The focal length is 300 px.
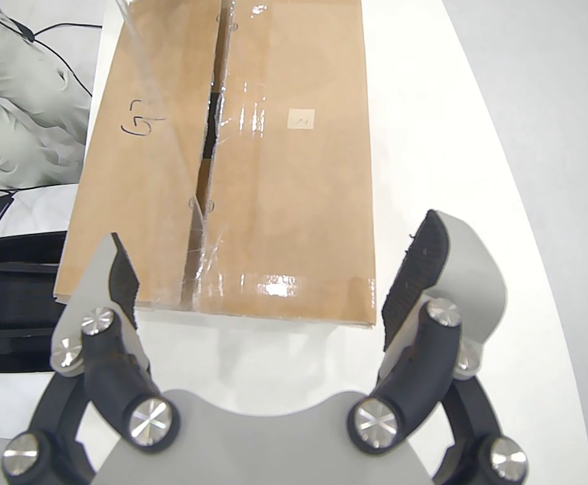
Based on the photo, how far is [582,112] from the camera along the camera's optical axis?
1045 millimetres

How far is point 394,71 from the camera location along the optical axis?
40.7 cm

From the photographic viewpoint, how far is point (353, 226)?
0.209m

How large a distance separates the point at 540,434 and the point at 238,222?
1.263 ft

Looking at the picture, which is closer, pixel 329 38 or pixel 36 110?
pixel 329 38

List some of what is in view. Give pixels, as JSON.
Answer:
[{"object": "clear tape", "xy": [137, 48]}]

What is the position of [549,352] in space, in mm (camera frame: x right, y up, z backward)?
(282, -123, -330)

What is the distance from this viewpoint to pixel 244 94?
23.3 cm

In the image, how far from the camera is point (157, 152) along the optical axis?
22.9 centimetres

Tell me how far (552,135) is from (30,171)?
1.646 m

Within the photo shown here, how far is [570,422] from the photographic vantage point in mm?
314

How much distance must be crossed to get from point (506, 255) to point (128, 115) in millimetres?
431

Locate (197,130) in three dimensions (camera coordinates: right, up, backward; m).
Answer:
(-0.080, 0.090, -0.229)

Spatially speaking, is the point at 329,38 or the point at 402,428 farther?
the point at 329,38

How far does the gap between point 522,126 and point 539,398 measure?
42.75 inches

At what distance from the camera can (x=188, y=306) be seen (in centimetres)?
19.5

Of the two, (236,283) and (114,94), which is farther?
(114,94)

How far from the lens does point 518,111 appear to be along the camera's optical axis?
1.052m
